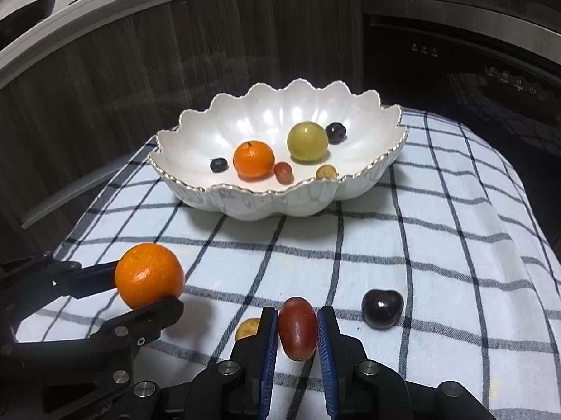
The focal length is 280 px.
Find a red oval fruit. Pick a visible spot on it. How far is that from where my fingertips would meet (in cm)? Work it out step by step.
Where the fingertips would meet: pixel (298, 316), depth ≈ 12.9 cm
Red oval fruit: pixel (297, 327), depth ≈ 11.4 cm
Forward = object depth − fingertip depth = 11.4 − 12.9 = -1.5 cm
Right of the fingertips ≈ -0.1 cm
Down from the fingertips ≈ 0.1 cm
Total distance = √(forward² + right² + down²) = √((-1.5)² + (-0.1)² + 0.1²) = 1.5 cm
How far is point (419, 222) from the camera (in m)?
0.244
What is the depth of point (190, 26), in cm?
41.7
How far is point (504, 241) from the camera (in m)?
0.199
